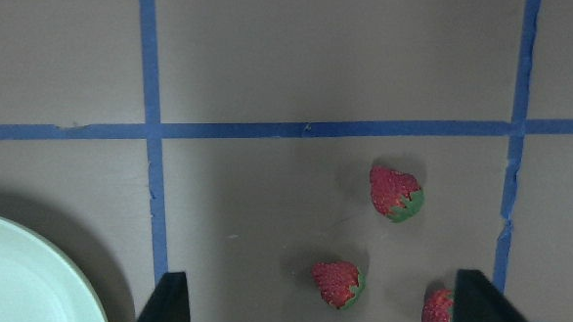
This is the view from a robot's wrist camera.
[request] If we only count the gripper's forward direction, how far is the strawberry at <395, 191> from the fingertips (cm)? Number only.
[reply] 12.6
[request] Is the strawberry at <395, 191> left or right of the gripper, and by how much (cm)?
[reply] right by 5.2
